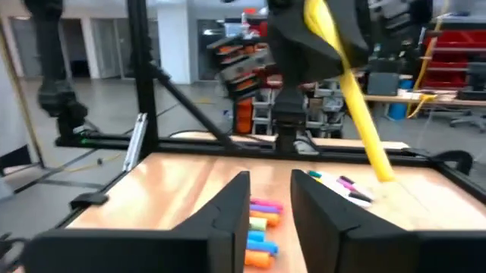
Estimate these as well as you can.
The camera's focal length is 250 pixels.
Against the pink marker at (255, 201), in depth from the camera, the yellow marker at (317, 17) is closer.
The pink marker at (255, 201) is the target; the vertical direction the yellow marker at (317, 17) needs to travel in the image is down.
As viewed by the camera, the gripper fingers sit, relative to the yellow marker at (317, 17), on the left.
